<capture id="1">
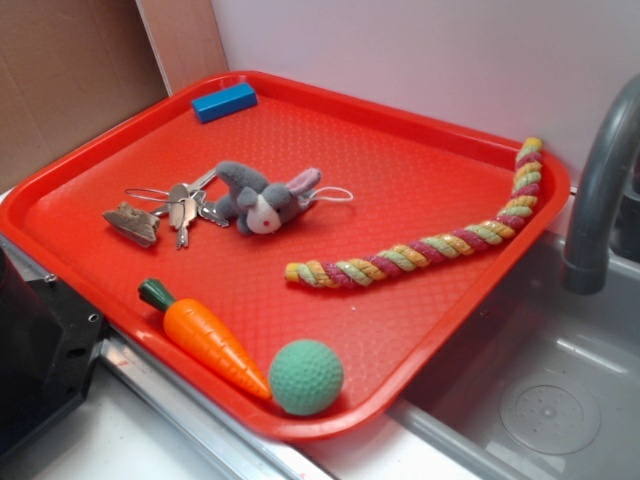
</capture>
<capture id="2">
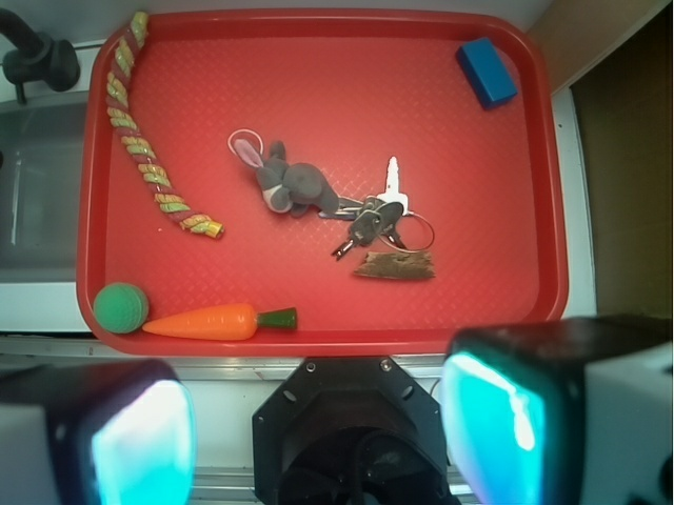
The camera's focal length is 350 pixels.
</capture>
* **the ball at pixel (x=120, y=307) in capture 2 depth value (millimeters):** 253
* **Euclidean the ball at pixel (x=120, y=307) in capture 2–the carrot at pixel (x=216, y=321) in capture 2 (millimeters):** 71
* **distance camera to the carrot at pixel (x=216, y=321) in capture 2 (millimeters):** 265
